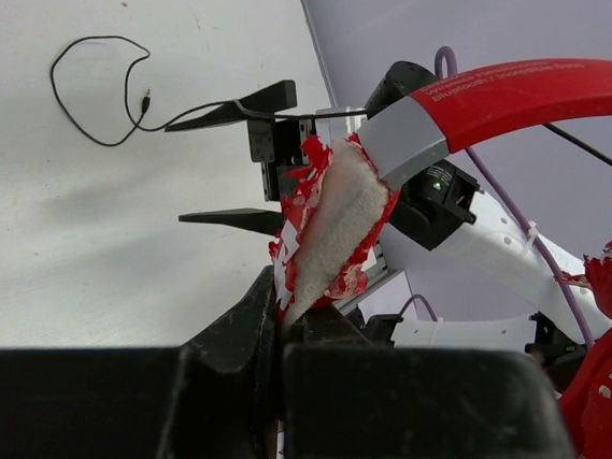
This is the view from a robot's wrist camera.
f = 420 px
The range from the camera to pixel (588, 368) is 15 cm.
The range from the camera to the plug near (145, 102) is 54 cm.
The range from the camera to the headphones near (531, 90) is 8 cm.
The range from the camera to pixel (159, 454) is 4 cm.
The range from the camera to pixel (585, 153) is 67 cm.
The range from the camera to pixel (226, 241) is 60 cm.
